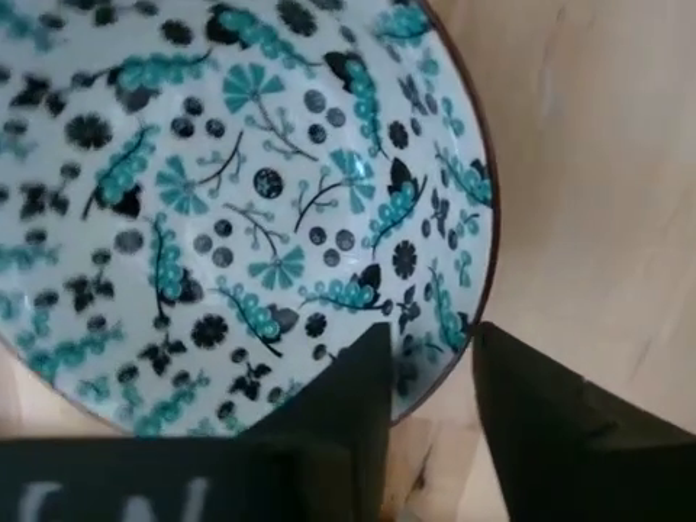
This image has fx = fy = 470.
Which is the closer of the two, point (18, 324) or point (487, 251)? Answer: Should be point (487, 251).
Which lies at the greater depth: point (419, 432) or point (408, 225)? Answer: Probably point (419, 432).
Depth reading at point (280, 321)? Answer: Approximately 13.9cm.
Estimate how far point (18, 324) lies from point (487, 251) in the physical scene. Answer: They're about 11.0cm apart.
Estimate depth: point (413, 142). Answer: 10.8cm from the camera.
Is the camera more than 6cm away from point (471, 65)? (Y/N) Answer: Y.
